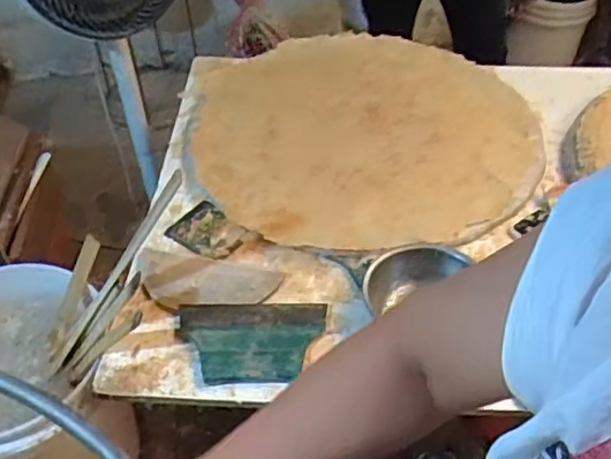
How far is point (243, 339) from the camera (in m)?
0.86
